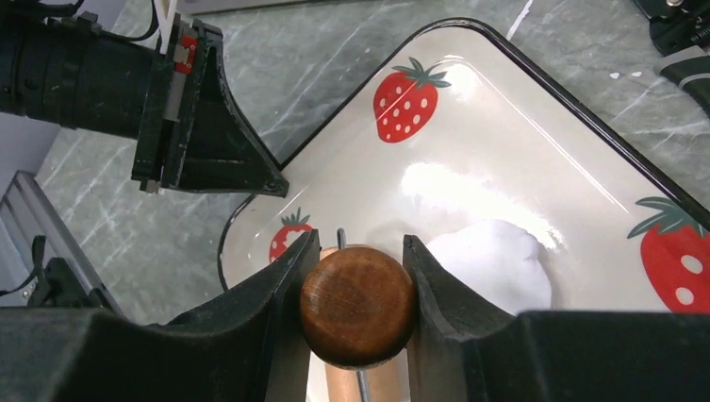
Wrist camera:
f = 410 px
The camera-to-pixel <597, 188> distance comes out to 8 inches.
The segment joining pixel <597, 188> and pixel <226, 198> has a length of 11 inches.
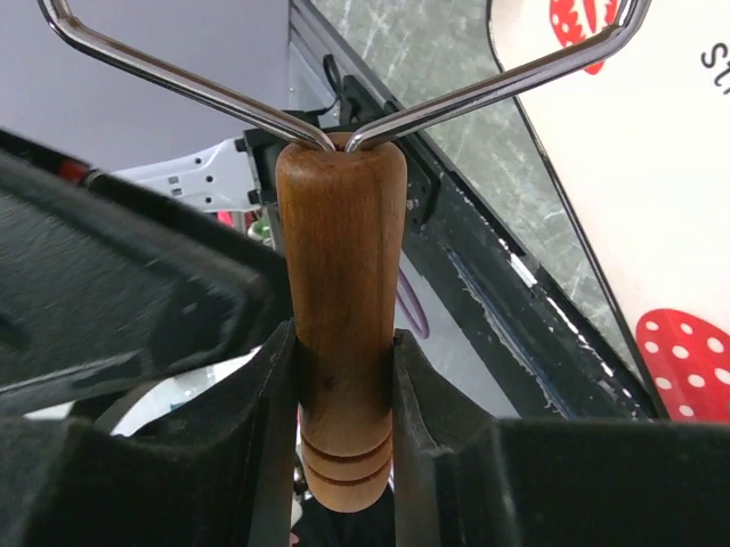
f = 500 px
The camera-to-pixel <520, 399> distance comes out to 16 inches.
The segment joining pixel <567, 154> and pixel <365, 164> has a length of 10 inches.
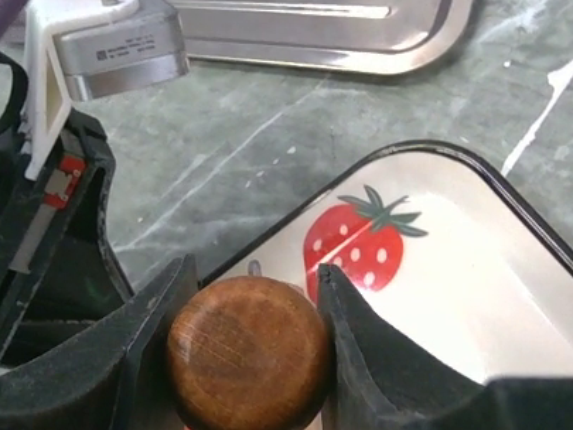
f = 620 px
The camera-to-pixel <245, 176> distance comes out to 13 inches.
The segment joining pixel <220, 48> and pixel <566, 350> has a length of 10 inches.
